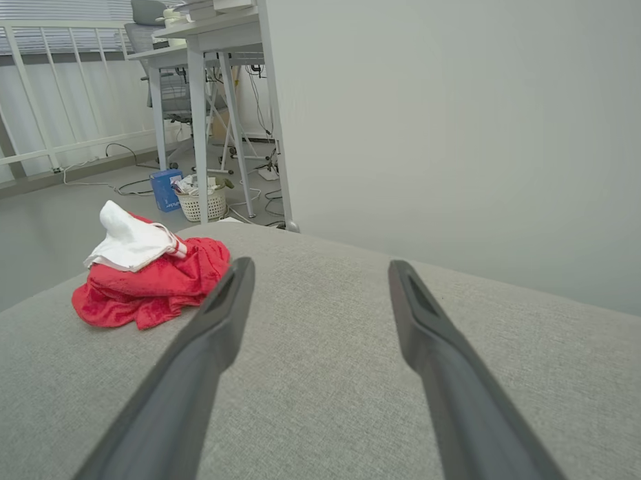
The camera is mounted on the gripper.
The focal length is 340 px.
### Of the garment at [149, 276] and the spot at [342, 49], which is a longer way from the camera?
the spot at [342, 49]

### Which is further off, the spot at [528, 189] or the spot at [368, 175]?
the spot at [368, 175]

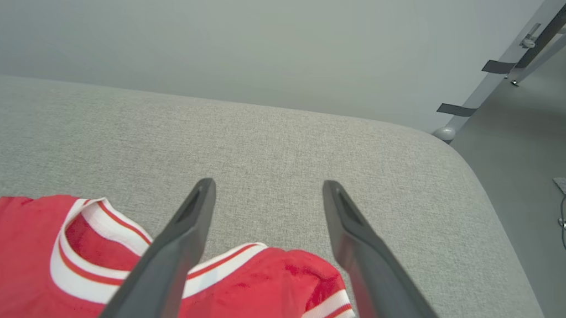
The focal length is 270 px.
### Of the garment at [16, 274] and the spot at [127, 26], which is a longer way from the camera?
the spot at [127, 26]

### Which is further off, the spot at [181, 54] or the spot at [134, 230]?
the spot at [181, 54]

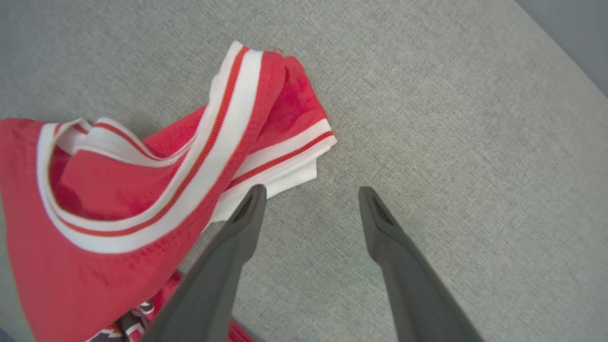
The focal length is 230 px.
### Of the spot at [251, 303] and the garment at [143, 189], which is a longer way from the camera?
the spot at [251, 303]

### Which is further off, the spot at [522, 115] or the spot at [104, 184]?
the spot at [522, 115]

